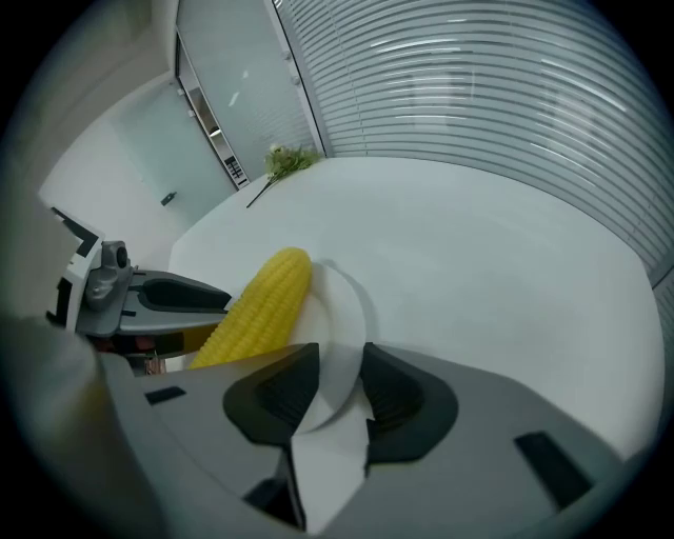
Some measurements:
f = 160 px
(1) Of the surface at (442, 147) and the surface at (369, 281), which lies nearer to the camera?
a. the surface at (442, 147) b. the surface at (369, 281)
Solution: b
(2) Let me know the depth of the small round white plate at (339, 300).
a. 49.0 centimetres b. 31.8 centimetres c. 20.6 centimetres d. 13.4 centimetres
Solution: d
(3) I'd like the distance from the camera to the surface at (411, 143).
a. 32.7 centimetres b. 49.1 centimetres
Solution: a
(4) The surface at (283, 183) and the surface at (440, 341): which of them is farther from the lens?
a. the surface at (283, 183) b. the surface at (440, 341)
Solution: a
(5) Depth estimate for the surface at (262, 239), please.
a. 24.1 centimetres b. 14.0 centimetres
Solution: a
